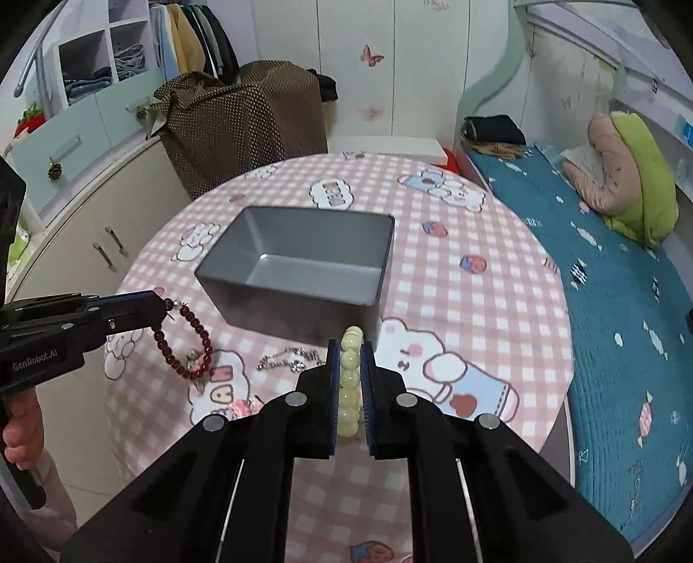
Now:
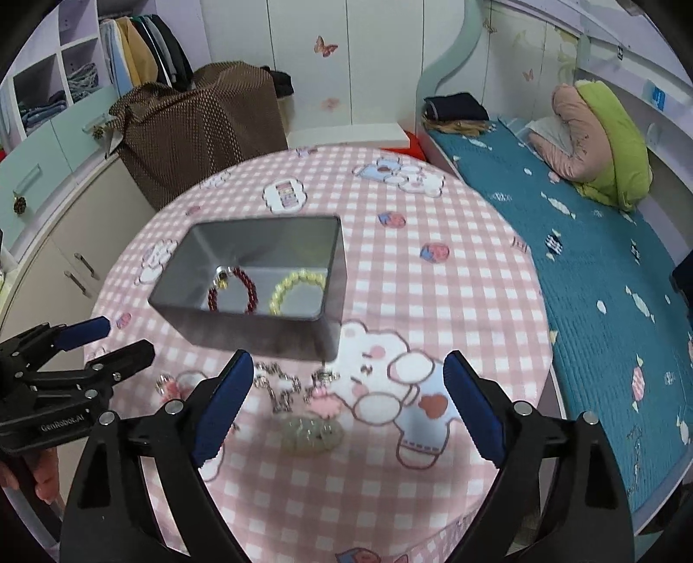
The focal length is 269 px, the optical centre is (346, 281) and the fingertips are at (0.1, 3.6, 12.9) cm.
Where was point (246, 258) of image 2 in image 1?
[293, 247]
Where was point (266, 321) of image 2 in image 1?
[312, 307]
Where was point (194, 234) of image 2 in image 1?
[245, 215]
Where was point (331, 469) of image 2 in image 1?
[359, 460]
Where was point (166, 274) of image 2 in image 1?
[214, 249]
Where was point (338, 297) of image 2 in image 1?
[384, 293]
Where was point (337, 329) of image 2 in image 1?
[379, 324]
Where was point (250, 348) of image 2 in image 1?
[289, 334]
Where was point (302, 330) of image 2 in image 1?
[346, 321]
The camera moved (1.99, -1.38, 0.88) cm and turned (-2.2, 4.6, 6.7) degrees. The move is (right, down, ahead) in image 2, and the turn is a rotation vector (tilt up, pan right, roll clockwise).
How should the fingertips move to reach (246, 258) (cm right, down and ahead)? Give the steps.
Same point in image 1: (293, 247)
Lens distortion: too large to triangulate
Depth by eye: about 25.5 cm
Right of the camera: about -10.0 cm
Down from the camera: about -2.2 cm
From the fingertips = (right, down, depth) - fingertips = (-10.0, -2.2, 25.5) - (0.1, 3.6, 12.9) = (-10.1, -5.8, 12.6) cm
Between the fingers? no
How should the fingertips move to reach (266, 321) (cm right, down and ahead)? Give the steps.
Same point in image 1: (312, 307)
Lens distortion: too large to triangulate
Depth by eye: about 15.6 cm
Right of the camera: about -4.8 cm
Down from the camera: about 2.4 cm
From the fingertips = (right, down, depth) - fingertips = (-4.8, 2.4, 15.6) - (0.1, 3.6, 12.9) = (-4.9, -1.2, 2.7) cm
Between the fingers? no
